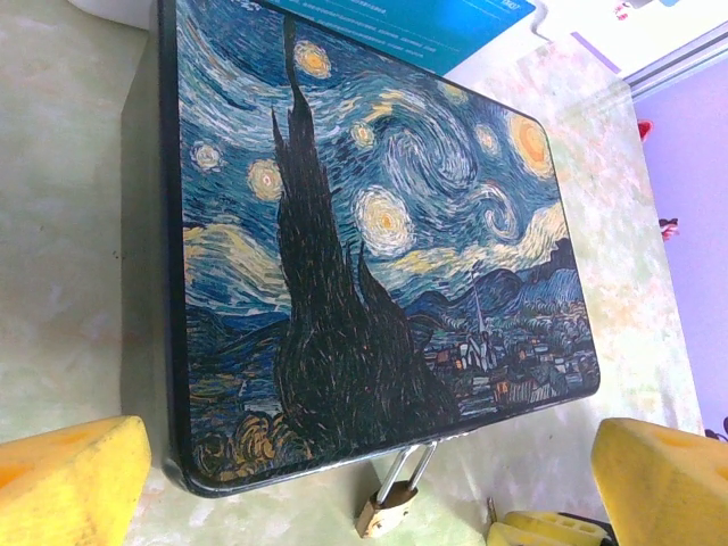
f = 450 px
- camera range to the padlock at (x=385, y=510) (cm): 22.6
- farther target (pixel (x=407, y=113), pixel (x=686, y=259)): pixel (x=686, y=259)
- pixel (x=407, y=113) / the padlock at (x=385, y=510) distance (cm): 19.8
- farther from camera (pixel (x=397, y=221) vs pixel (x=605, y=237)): pixel (x=605, y=237)
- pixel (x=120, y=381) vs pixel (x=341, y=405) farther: pixel (x=120, y=381)
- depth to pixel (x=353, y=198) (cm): 18.0
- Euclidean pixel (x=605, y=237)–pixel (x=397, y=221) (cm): 42.2
